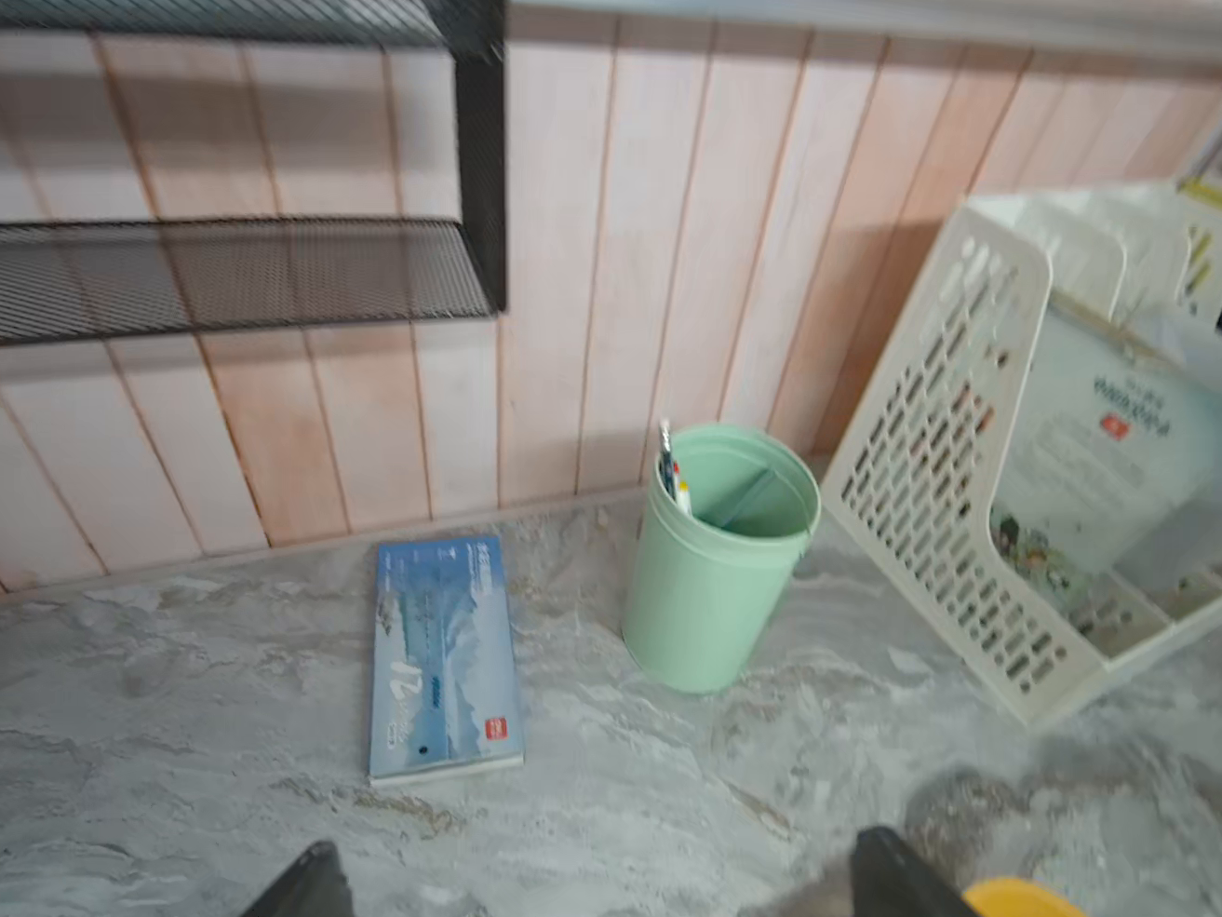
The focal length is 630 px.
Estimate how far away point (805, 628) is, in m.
0.51
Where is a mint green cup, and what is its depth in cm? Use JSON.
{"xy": [706, 585], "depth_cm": 38.5}
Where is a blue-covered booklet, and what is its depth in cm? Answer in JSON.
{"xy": [446, 720], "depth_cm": 40.9}
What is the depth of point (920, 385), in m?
0.49
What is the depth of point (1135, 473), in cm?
41.4
